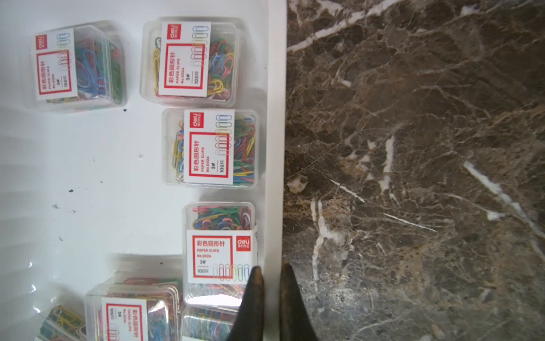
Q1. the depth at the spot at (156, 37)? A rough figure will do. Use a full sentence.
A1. The camera is separated from the spot at (156, 37) by 0.13 m.

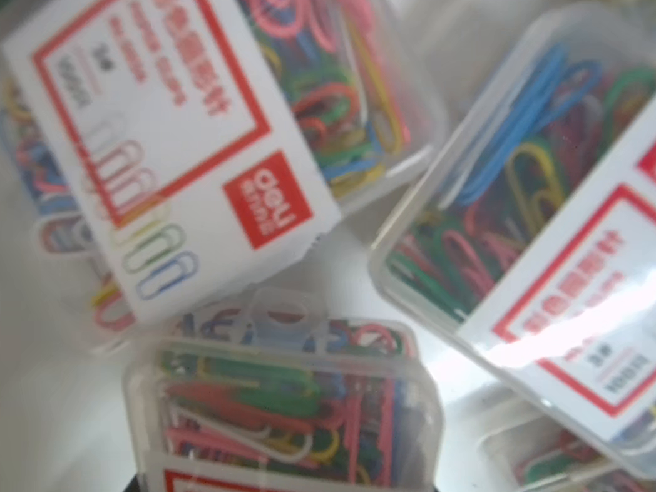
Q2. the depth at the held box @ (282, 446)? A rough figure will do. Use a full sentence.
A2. The camera is separated from the held box @ (282, 446) by 0.07 m.

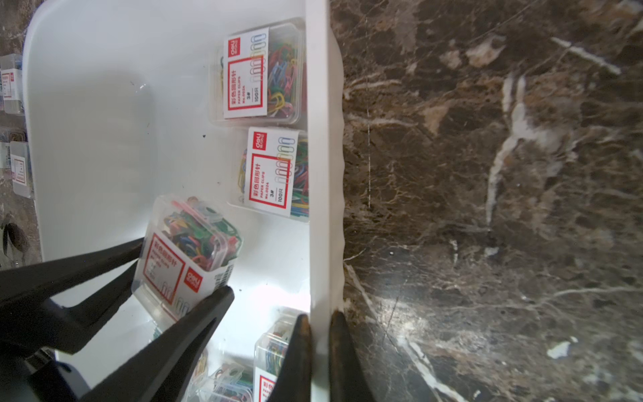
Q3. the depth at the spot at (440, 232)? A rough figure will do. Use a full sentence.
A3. The camera is separated from the spot at (440, 232) by 0.13 m.

